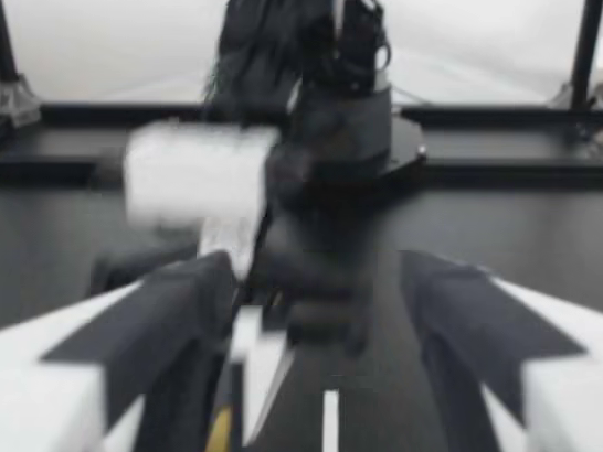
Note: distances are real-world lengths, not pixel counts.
**Can you measure the spot at (383, 380) to the spot at (311, 106)?**
Approx. 313 millimeters

**Determine whether the spot at (591, 155) or the spot at (19, 232) is closer to the camera.**
The spot at (19, 232)

**Tell me how far into the scene the spot at (311, 106) sits, measured from the camera.**
Approx. 699 millimeters

**Can you tell how far the spot at (383, 380) is from the camera?**
Approx. 490 millimeters

**Which has the larger depth value, the spot at (578, 298) or the spot at (455, 160)?**
The spot at (455, 160)

**Looking at this photo, what's the depth of the spot at (496, 246)?**
Approx. 634 millimeters

**What's the as-the-crow-flies distance from the spot at (578, 298) to the spot at (496, 246)?**
Approx. 93 millimeters

